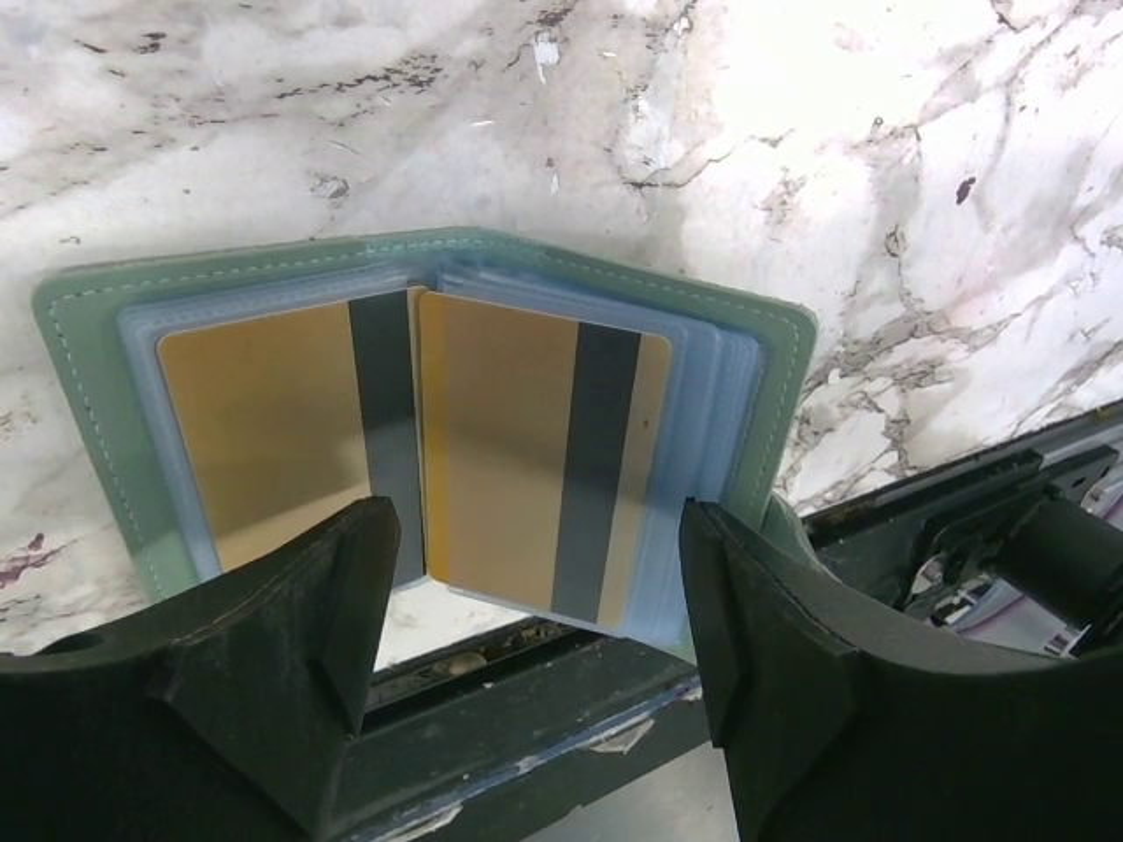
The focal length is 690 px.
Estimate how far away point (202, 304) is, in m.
0.125
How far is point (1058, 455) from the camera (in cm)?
42.2
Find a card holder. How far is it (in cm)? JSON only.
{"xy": [243, 386], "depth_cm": 13.4}
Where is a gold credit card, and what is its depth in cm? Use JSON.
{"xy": [539, 404], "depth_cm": 15.1}
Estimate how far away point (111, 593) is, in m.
0.158
